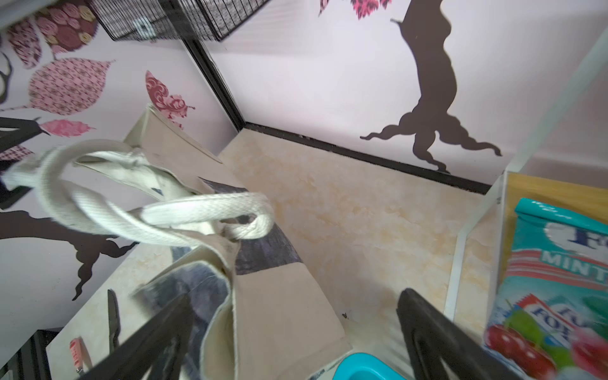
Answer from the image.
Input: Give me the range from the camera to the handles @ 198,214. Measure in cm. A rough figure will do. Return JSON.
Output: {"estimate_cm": 15}
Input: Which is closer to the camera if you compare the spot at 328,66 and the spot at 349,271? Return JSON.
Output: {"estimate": "spot at 349,271"}
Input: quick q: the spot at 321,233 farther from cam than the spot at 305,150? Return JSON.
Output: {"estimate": false}
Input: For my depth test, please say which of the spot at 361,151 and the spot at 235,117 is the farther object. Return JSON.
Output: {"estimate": "spot at 235,117"}
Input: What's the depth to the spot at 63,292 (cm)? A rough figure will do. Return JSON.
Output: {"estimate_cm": 53}
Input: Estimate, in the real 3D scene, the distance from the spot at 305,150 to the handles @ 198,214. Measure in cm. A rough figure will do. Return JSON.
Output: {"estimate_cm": 46}
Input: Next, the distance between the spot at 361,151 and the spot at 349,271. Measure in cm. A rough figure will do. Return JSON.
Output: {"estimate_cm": 28}
